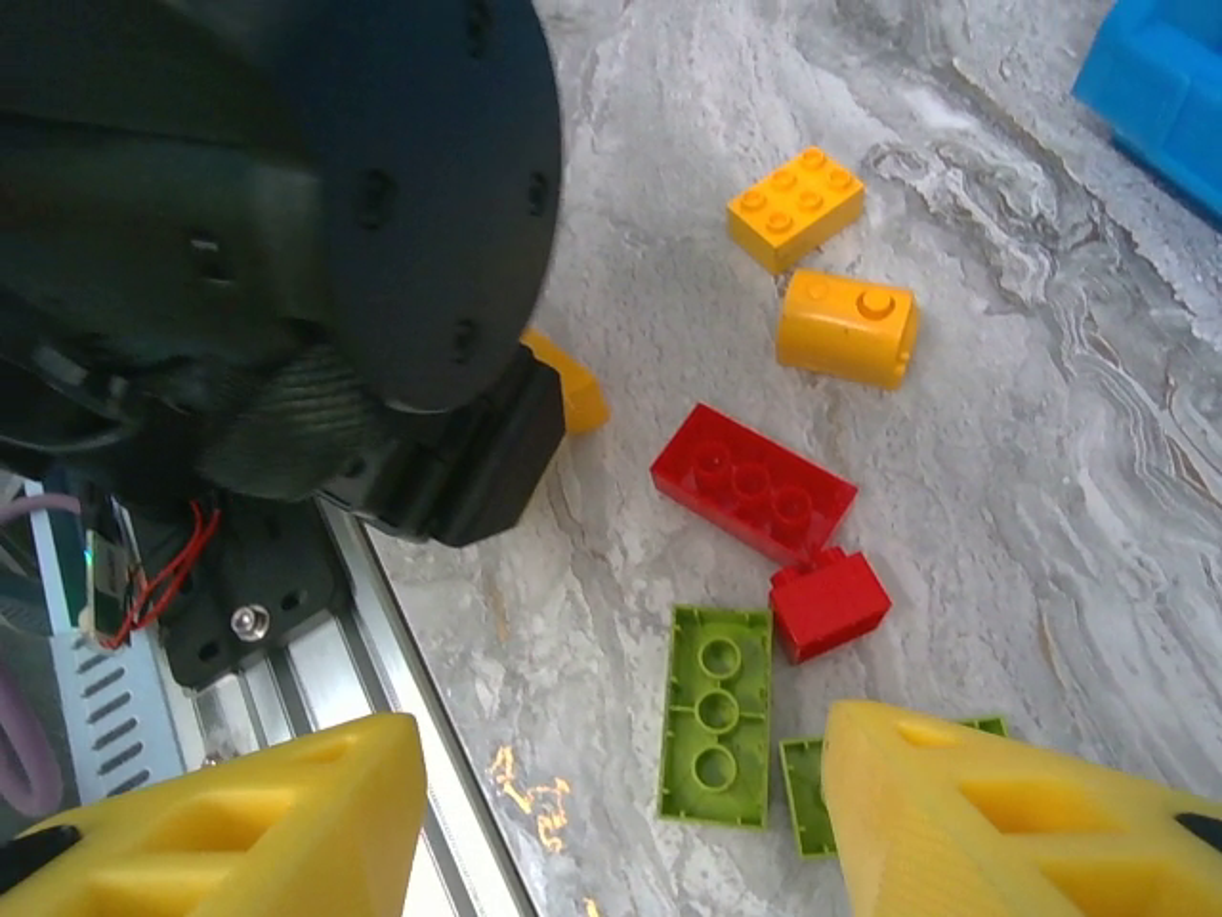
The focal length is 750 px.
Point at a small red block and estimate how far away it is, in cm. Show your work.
Position in the image: (829, 602)
Edge pixels: (776, 623), (877, 577)
Size in the image = sqrt((877 - 776)^2 + (623 - 577)^2) = 111 px
Physical size ≈ 3.3 cm
Depth = focal length * physical size / size in the image = 750 * 3.3 / 111 = 22.3 cm
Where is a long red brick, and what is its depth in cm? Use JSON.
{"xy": [751, 480], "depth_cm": 25.5}
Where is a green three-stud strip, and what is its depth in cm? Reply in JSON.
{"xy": [718, 709], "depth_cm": 22.8}
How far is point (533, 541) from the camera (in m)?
0.28
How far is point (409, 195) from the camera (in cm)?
8.4
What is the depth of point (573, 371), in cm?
28.1
